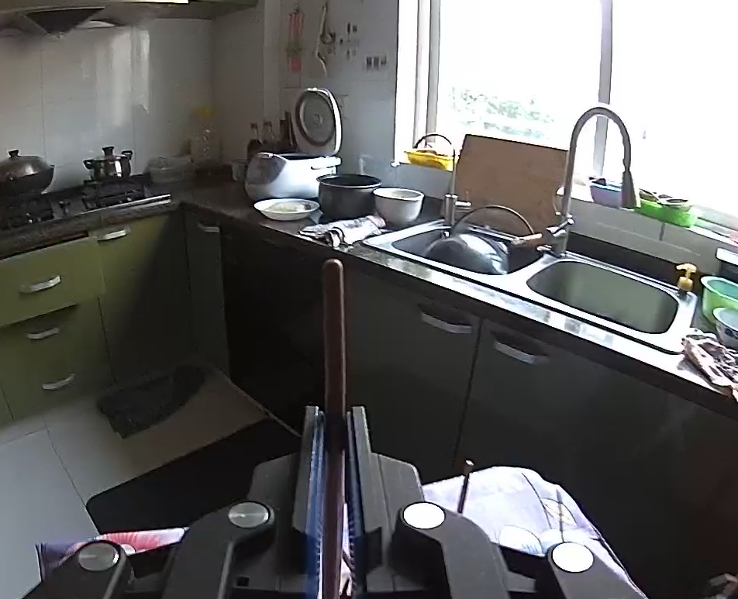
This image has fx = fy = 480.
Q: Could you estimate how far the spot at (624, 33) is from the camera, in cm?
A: The depth is 112.8 cm.
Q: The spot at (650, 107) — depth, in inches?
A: Maybe 45.8 in.
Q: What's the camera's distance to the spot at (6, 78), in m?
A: Its depth is about 1.431 m.
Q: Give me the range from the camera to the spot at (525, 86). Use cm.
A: 142.9 cm, roughly.
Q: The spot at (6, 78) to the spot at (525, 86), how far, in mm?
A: roughly 2067 mm
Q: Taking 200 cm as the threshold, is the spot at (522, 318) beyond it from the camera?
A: No
